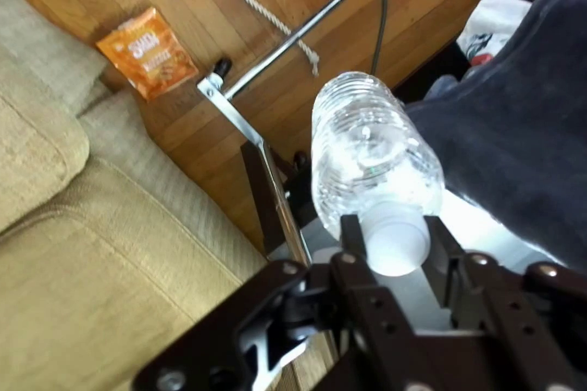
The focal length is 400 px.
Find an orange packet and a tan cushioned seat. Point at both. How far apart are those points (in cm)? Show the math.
Orange packet: pixel (150, 54), depth ≈ 82.9 cm
Tan cushioned seat: pixel (74, 260), depth ≈ 52.2 cm
Difference across the image ≈ 38.2 cm
Depth difference = 82.9 − 52.2 = 30.7 cm
Total distance = √(difference across the image² + depth difference²) = √(38.2² + 30.7²) = 49.0 cm
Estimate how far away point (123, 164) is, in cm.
64.9
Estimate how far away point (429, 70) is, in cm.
79.9
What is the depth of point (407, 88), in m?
0.817
